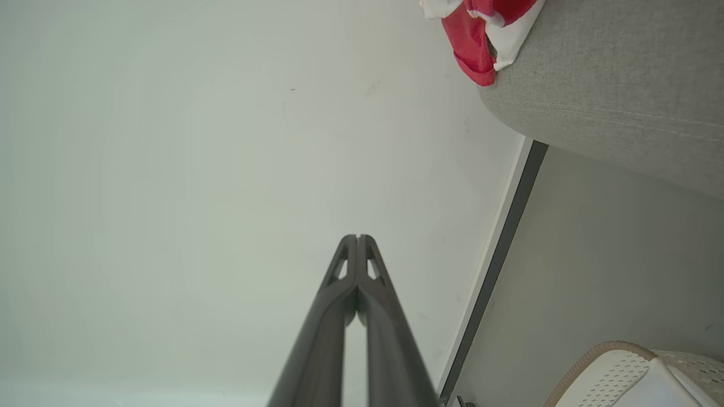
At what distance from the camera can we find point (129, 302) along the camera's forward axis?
0.777 metres

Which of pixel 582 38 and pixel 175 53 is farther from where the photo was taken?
pixel 175 53

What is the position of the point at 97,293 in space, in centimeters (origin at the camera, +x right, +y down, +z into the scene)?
(-74.3, 19.3, 75.7)

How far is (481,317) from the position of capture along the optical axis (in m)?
0.873

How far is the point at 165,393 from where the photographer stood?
0.959 meters

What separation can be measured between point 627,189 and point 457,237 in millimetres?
363

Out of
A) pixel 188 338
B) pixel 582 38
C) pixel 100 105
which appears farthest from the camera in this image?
pixel 188 338

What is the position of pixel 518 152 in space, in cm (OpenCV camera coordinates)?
(38.3, -17.6, 64.2)

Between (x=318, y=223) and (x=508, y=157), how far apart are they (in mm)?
492

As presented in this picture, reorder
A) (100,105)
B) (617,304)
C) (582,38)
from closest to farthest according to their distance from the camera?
(582,38) → (617,304) → (100,105)

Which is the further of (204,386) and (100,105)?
(204,386)

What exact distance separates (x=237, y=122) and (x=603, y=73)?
0.603 metres

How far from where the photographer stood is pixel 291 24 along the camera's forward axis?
0.509 m

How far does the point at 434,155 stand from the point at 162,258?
0.748 meters

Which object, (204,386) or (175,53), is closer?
(175,53)

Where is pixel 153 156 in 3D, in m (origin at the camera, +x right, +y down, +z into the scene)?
(-0.458, -0.157, 0.606)

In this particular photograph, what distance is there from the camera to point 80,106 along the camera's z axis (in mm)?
548

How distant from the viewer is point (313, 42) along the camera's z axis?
525 millimetres

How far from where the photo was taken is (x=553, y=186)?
2.054ft

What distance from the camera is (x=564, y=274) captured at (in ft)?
1.909

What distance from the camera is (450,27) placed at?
294mm

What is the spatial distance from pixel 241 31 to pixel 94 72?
1.028 ft

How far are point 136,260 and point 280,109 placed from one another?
56.4 cm
